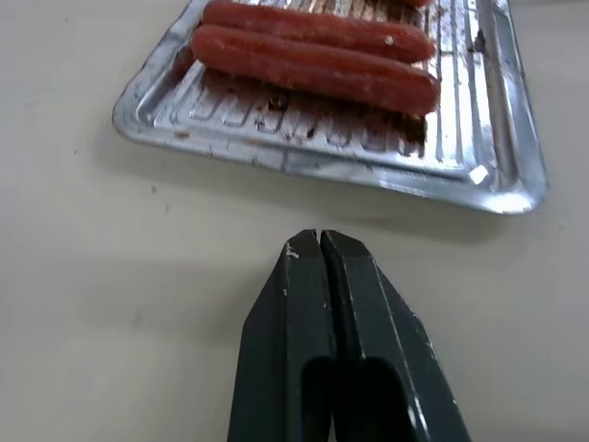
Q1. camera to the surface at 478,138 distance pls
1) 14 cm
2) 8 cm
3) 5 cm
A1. 1)

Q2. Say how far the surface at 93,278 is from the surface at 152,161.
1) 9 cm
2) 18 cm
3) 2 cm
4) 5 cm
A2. 4)

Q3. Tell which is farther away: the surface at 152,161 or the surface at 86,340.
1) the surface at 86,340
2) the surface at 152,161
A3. 2)

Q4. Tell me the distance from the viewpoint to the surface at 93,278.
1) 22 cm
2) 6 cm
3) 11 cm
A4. 3)

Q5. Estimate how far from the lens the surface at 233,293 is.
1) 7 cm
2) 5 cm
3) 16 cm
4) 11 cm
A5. 4)

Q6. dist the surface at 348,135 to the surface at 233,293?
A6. 7 cm.

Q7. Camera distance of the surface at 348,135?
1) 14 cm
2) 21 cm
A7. 1)

